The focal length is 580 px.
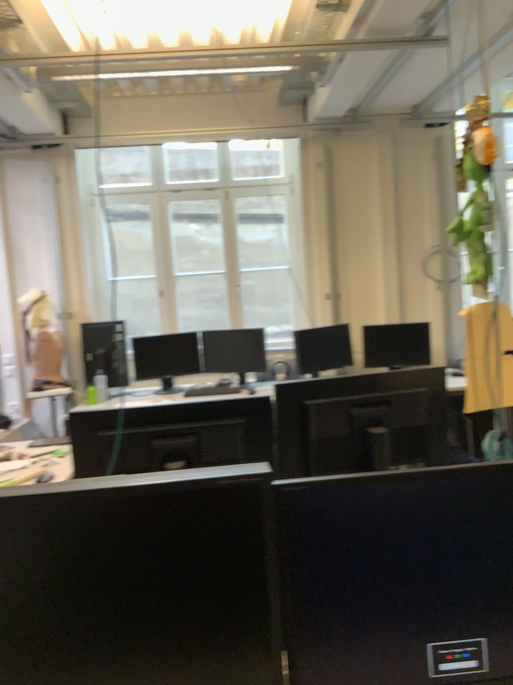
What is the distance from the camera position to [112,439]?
154 cm

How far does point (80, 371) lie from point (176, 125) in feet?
7.03

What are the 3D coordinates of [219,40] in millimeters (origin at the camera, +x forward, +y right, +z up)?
(3148, -210, 1640)

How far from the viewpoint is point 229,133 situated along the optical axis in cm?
467

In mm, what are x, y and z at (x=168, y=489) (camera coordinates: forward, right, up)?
(847, -131, -219)

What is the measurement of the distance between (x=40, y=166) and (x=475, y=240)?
13.4ft

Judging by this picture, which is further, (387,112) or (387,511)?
(387,112)

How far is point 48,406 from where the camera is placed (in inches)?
175

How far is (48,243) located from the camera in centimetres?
476

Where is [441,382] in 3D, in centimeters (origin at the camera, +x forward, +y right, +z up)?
(172, 55, -13)

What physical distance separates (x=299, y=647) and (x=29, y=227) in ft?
14.4

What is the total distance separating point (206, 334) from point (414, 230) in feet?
6.61

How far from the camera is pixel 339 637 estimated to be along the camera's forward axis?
3.02 feet

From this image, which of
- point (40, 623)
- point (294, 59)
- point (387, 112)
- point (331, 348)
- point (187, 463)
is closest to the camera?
point (40, 623)

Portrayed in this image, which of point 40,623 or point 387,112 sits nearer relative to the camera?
point 40,623

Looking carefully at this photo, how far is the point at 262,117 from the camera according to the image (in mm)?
4656

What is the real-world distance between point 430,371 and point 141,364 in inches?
133

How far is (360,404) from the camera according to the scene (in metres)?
1.66

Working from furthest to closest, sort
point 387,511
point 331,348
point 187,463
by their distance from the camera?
point 331,348, point 187,463, point 387,511

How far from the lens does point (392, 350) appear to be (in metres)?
4.73

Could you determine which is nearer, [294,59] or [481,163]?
[481,163]

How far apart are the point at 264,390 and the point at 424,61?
9.83ft

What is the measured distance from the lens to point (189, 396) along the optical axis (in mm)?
1603
